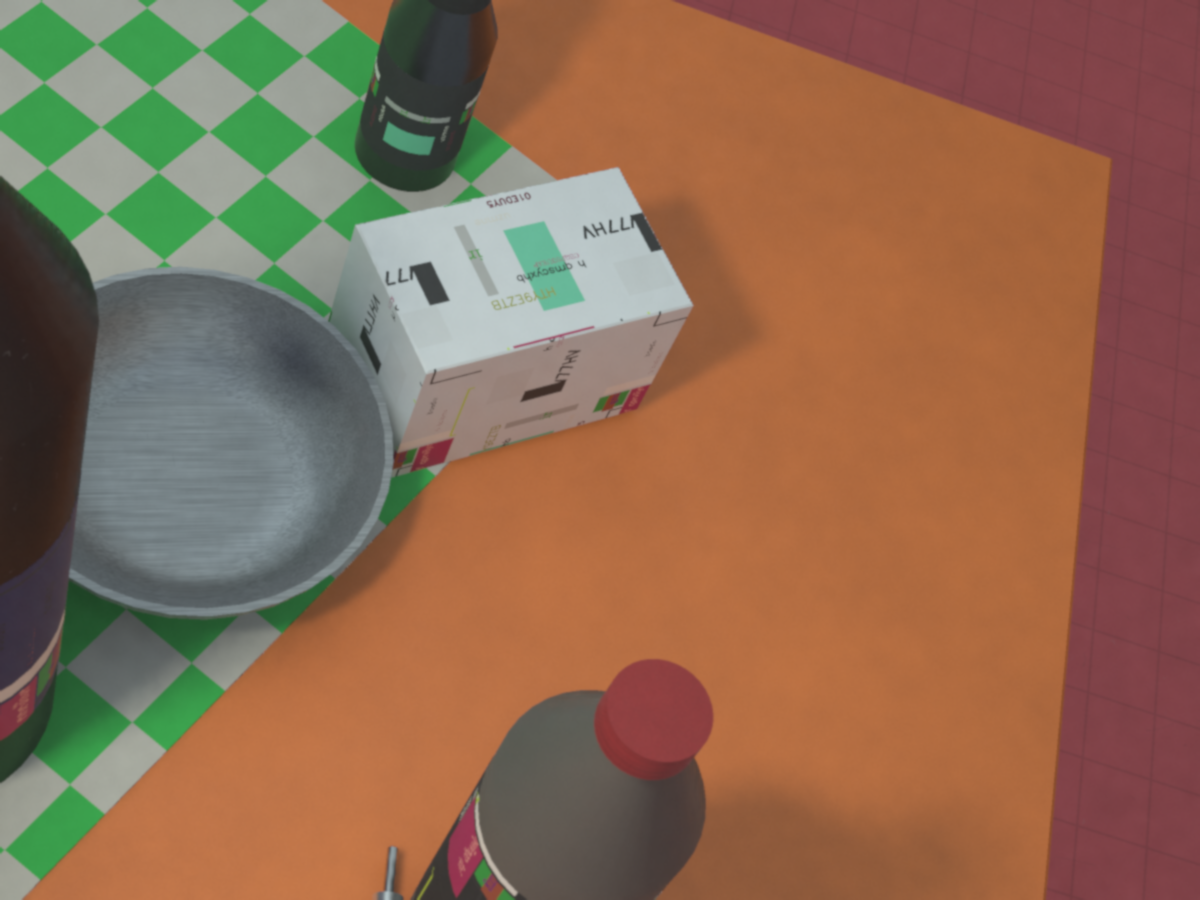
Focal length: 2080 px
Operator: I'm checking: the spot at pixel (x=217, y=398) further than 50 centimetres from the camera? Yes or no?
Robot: yes
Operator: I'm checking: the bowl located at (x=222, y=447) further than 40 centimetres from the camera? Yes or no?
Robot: yes
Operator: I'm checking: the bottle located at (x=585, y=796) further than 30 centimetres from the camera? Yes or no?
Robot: yes
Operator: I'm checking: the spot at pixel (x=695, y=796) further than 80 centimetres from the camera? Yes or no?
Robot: no
